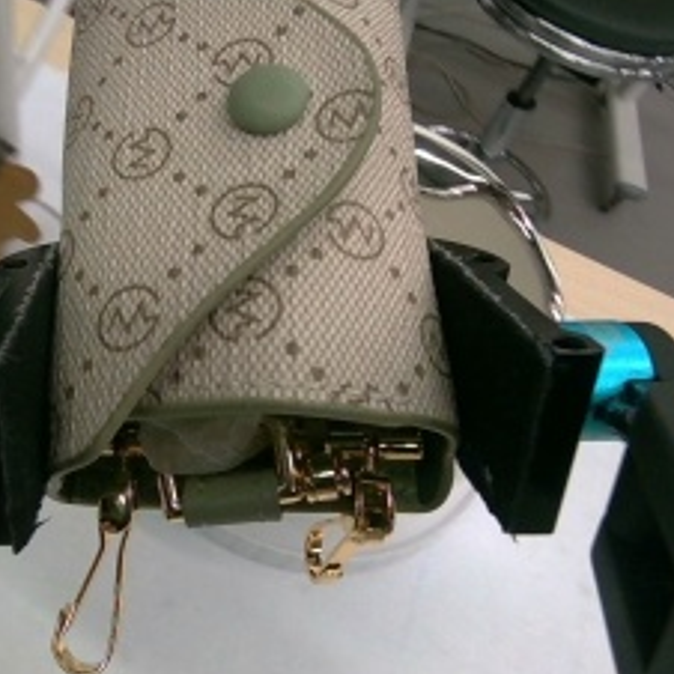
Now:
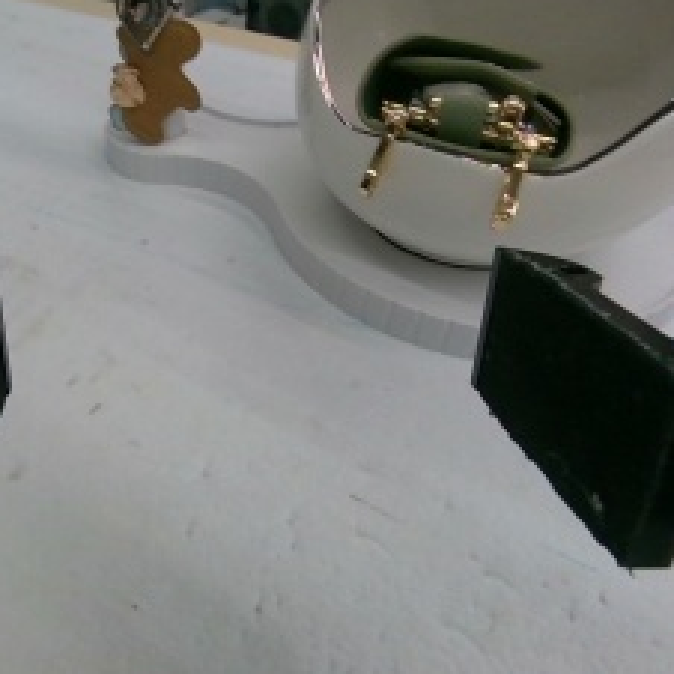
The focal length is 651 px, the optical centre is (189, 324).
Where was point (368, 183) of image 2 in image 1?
hidden
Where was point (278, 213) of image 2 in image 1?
hidden
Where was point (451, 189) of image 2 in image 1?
hidden
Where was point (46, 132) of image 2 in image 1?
out of view
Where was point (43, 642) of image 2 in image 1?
out of view
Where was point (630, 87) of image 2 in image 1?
hidden
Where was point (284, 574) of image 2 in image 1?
out of view
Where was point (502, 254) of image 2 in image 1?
on the gripper
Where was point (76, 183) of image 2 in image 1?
out of view
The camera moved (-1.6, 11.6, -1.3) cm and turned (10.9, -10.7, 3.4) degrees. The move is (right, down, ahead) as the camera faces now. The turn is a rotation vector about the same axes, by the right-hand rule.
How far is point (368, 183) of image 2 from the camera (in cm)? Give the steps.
Same point in image 1: hidden, so can't triangulate
Estimated depth ≈ 19.3 cm
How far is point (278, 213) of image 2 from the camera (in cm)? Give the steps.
Same point in image 1: hidden, so can't triangulate
Estimated depth ≈ 26.4 cm
